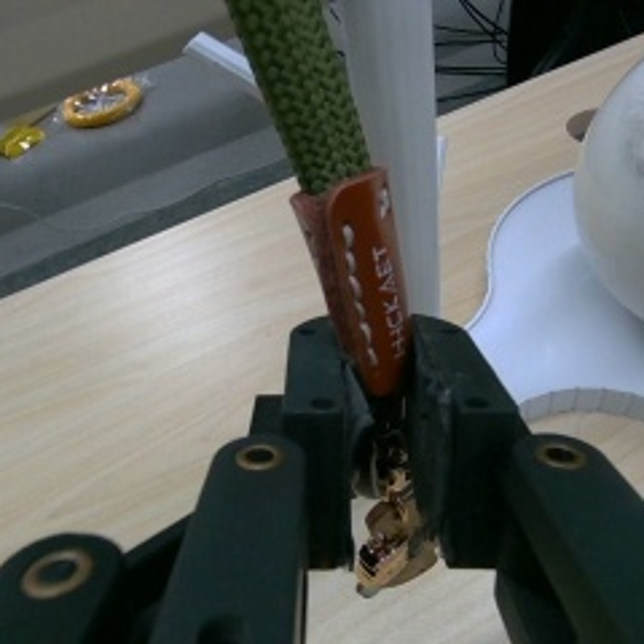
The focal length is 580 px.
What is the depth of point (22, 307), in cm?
34.6
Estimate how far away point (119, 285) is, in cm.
34.6
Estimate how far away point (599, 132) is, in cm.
21.5
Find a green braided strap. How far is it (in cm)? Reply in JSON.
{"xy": [291, 49], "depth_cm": 6.8}
